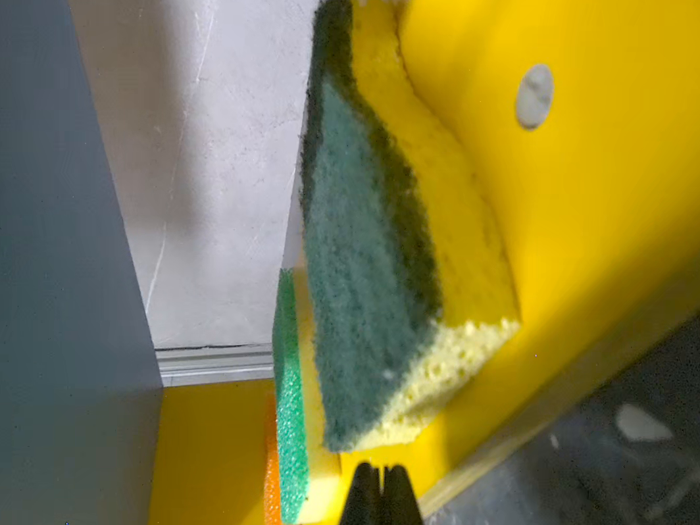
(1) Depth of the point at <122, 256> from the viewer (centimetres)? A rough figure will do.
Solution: approximately 31 cm
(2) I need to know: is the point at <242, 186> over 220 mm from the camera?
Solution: yep
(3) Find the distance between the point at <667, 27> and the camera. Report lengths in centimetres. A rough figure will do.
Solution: approximately 5 cm
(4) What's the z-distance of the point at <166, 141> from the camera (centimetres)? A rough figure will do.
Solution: approximately 47 cm
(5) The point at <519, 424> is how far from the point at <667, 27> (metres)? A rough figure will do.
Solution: approximately 0.07 m
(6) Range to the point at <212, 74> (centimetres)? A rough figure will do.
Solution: approximately 41 cm
